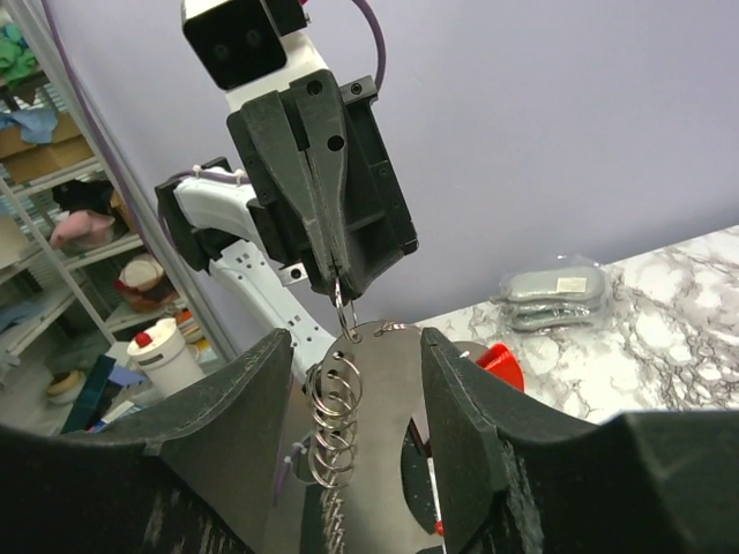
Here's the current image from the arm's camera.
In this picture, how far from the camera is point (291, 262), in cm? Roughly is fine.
26 cm.
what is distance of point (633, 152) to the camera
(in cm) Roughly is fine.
75 cm.
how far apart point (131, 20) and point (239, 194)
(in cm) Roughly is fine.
39 cm.
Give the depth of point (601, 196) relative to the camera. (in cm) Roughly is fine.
78 cm.
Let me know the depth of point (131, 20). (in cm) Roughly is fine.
62 cm.
